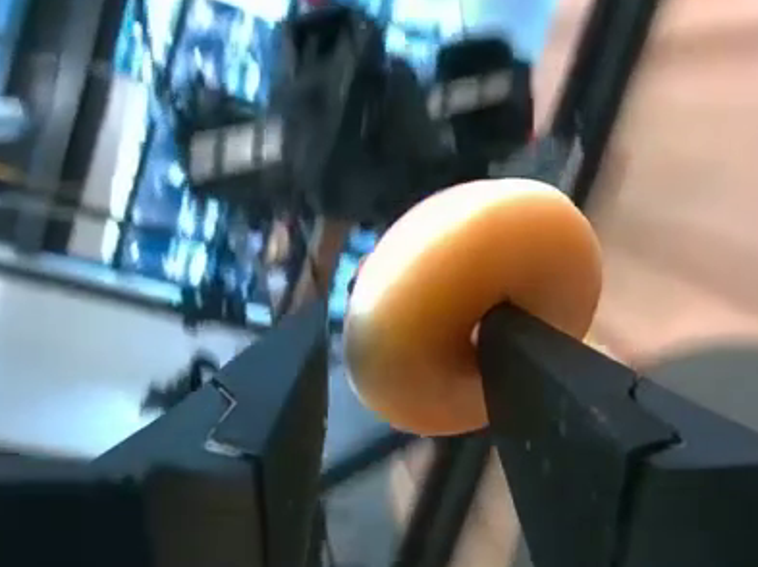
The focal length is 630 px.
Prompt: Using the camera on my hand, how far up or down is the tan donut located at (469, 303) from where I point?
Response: Up: 9 mm

